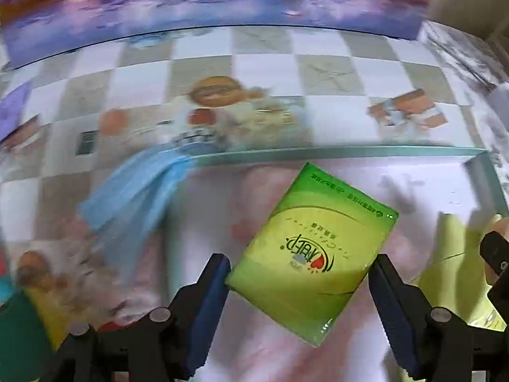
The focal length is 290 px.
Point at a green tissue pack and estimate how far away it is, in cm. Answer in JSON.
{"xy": [320, 240], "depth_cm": 10.9}
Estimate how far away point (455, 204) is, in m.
0.249
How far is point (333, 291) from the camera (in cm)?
10.3
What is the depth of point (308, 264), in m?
0.106
